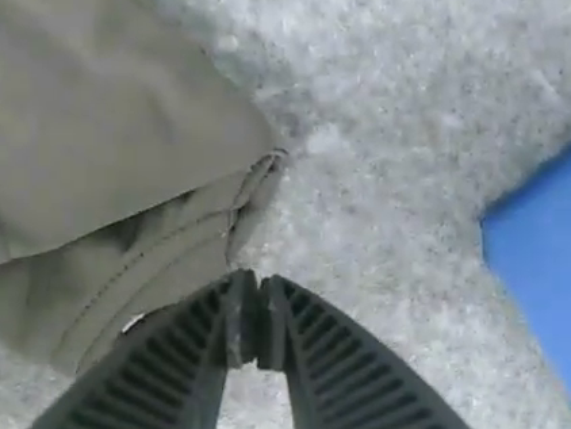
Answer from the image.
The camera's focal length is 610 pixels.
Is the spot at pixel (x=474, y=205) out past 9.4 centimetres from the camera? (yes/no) yes
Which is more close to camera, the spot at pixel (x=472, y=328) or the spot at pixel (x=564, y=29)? spot at pixel (x=564, y=29)
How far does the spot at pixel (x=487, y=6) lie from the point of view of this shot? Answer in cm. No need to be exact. 19
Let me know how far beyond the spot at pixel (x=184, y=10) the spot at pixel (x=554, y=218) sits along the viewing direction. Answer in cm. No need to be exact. 3
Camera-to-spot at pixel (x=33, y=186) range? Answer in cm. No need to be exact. 19
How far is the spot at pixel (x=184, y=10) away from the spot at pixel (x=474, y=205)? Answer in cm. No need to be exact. 12
